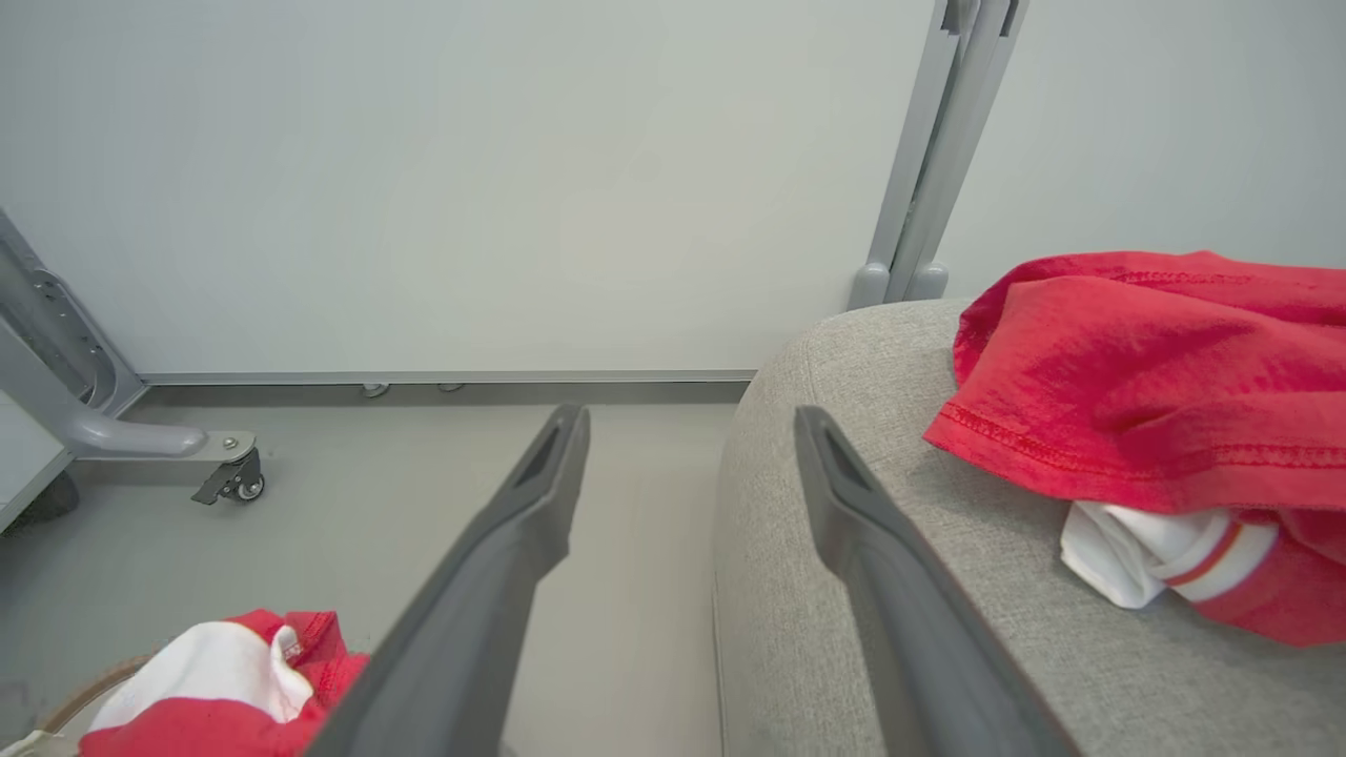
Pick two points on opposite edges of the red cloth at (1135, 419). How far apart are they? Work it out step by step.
Actual size: about 12.8 cm
Opposite edges: (1135, 252), (1135, 606)
Size in pixels = 606 - 252 = 354 px
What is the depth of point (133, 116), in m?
0.458
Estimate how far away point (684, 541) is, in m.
0.573
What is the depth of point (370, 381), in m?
0.676
